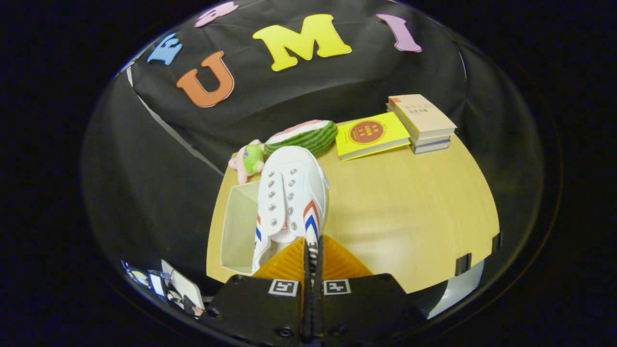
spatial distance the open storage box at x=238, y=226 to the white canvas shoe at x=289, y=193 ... 33.5 cm
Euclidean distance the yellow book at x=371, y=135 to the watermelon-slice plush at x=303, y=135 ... 23.5 cm
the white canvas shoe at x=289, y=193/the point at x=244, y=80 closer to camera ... the white canvas shoe at x=289, y=193
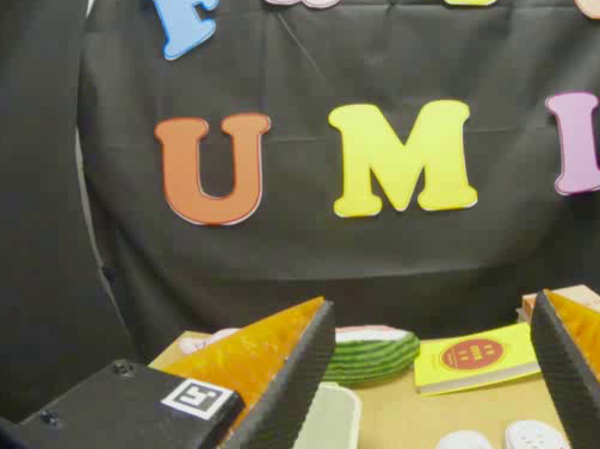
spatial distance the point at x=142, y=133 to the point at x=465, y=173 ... 87.1 cm
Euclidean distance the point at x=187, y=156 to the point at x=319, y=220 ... 39.6 cm
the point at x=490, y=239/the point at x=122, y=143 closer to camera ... the point at x=490, y=239
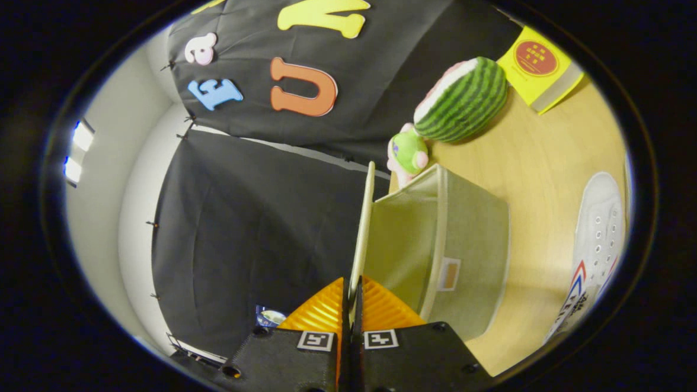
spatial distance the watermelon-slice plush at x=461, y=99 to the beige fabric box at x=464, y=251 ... 30.6 cm
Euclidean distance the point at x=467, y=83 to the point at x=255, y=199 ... 110.6 cm
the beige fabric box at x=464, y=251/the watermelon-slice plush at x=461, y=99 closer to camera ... the beige fabric box
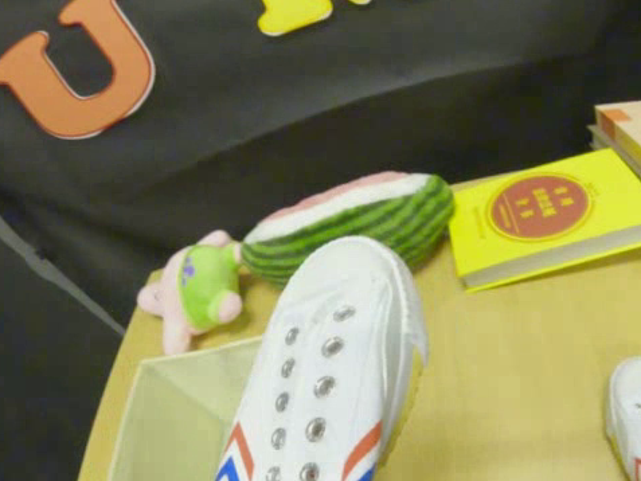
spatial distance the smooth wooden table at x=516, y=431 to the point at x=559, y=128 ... 57.2 cm
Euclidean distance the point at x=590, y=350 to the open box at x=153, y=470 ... 47.1 cm
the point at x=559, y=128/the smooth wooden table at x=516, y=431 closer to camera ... the smooth wooden table at x=516, y=431
